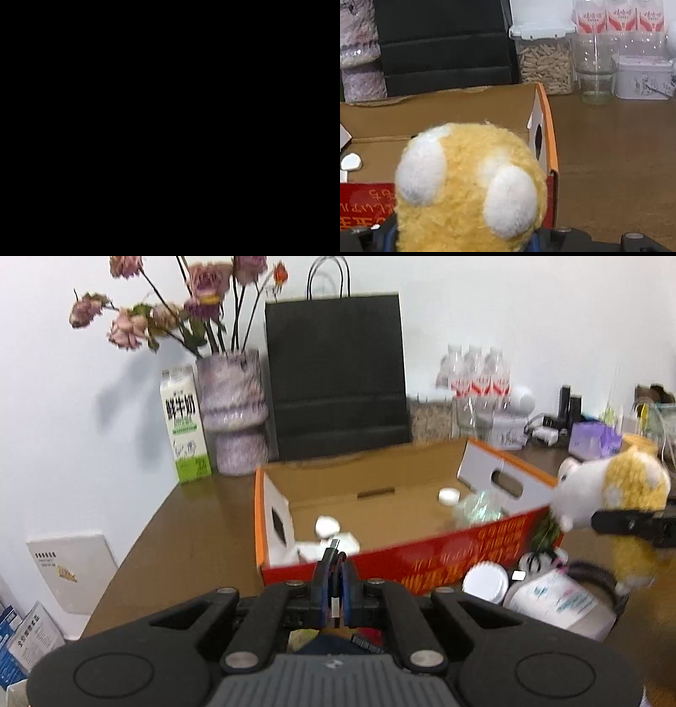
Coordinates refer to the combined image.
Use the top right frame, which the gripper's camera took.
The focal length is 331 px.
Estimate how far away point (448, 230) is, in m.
0.092
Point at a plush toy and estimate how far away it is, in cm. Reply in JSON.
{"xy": [470, 207], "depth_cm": 9.2}
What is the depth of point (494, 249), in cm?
9.2
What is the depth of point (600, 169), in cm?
35.1
